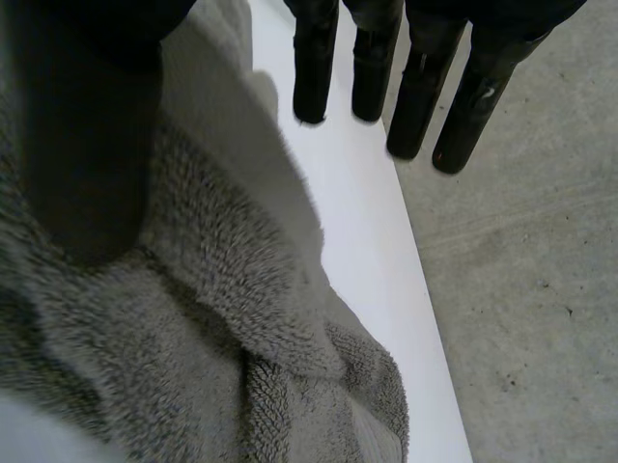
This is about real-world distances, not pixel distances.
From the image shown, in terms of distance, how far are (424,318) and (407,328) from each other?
0.064 metres

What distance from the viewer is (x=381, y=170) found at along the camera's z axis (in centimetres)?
58.6

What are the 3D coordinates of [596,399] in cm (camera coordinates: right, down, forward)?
(34.5, 20.4, 44.7)

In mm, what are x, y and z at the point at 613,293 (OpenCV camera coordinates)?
(372, 79, 455)

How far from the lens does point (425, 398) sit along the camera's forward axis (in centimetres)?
45.4

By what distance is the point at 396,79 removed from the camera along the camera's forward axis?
0.673m

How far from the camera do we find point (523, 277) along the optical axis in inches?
20.13

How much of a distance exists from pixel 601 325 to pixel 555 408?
0.383ft

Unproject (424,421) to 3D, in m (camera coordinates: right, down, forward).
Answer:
(0.136, 0.220, 0.431)

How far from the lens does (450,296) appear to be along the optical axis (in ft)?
1.840

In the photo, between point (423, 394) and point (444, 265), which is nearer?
point (423, 394)

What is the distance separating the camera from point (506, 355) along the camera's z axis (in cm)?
50.7

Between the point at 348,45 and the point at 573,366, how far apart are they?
1.900 feet

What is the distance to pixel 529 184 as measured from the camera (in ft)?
1.727

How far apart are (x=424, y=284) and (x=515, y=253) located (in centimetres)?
13.2

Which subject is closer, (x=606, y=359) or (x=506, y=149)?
(x=606, y=359)

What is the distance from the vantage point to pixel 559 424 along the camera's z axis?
463 mm

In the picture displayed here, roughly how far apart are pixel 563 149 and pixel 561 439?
0.369 m

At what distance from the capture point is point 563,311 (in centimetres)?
48.0

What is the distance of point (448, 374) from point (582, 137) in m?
0.370
